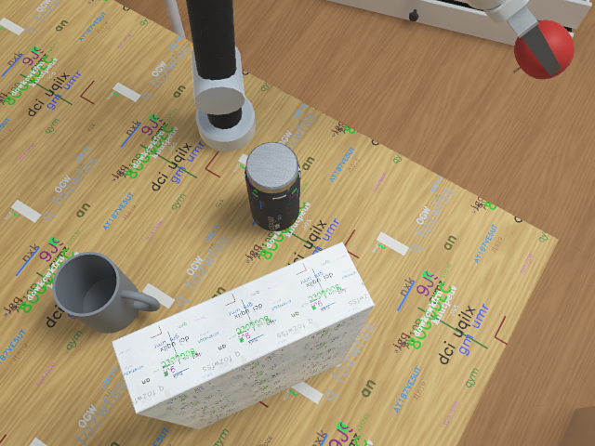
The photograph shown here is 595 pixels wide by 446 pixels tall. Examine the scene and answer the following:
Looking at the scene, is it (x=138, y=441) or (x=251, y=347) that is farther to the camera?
(x=138, y=441)

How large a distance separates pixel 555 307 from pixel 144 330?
1.248 metres

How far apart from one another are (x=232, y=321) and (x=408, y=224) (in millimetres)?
409

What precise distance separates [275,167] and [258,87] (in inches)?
9.37

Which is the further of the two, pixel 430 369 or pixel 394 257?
pixel 394 257

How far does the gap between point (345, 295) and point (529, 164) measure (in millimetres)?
1283

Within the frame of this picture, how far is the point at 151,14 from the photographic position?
1.741 metres

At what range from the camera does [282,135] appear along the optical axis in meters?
0.838

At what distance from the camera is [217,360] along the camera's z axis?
42.8 cm

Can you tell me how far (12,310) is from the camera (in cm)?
74.8

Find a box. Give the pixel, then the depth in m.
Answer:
(246, 342), 0.433 m

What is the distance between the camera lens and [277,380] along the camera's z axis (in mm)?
601

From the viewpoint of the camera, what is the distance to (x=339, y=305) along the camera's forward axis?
1.454 ft

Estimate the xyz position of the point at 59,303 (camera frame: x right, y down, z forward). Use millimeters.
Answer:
(-257, 87, 652)

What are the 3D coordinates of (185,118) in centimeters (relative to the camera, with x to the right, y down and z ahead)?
(-15.7, -14.7, 84.7)

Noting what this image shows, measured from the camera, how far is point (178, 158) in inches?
32.46

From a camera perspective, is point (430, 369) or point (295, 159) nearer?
point (295, 159)

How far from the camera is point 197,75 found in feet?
2.328
